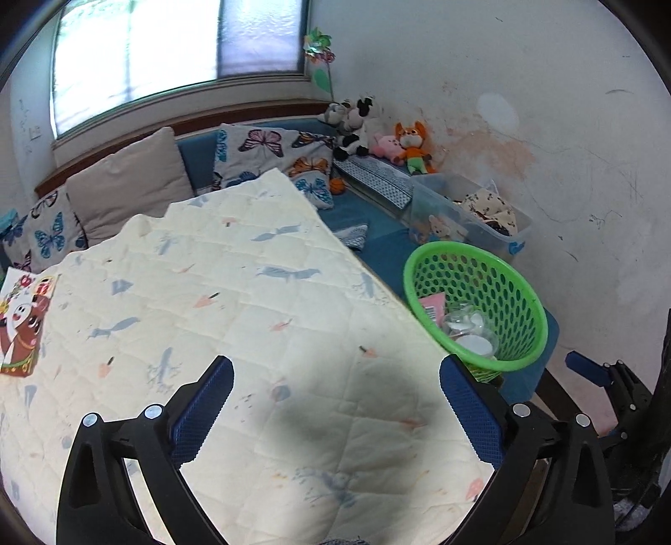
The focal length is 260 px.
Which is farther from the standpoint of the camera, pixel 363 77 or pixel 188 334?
pixel 363 77

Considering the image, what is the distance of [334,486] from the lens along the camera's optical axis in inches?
6.98

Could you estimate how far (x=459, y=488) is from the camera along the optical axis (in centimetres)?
17.0

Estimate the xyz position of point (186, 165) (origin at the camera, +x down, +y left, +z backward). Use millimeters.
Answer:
(-560, 692, -971)

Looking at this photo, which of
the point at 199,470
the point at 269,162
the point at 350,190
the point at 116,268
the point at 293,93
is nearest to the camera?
the point at 199,470

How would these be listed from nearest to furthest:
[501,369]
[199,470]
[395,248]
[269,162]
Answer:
[199,470], [501,369], [395,248], [269,162]

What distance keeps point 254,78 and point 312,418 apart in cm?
207.5

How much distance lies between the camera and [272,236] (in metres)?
0.432

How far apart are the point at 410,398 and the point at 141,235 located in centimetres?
54.7

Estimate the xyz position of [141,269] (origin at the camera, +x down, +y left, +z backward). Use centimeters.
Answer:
(-2.7, 33.2, -35.2)

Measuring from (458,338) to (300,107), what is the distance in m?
1.580

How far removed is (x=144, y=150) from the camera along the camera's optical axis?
0.757 m

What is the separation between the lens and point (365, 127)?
112.2cm

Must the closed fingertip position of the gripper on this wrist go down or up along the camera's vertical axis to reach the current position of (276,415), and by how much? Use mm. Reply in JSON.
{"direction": "down", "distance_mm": 91}

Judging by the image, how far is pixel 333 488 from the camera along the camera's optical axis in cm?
17.7

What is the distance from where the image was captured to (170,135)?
0.808 meters

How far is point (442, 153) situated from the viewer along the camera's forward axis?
3.209 ft

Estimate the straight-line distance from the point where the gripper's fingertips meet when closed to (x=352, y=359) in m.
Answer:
0.156

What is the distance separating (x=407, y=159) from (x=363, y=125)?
30.1 cm

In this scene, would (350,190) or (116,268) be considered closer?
(116,268)

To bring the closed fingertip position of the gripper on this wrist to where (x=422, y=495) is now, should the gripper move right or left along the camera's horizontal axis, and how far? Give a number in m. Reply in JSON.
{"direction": "right", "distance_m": 0.082}

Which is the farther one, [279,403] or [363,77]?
[363,77]

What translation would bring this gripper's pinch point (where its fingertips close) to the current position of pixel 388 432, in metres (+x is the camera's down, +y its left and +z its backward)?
(0.108, -0.052, -0.087)

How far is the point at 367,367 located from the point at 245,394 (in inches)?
5.22

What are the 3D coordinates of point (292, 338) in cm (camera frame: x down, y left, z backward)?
(6.1, 4.9, -29.1)

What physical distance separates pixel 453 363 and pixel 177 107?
2.001 m

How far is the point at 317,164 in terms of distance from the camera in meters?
1.181
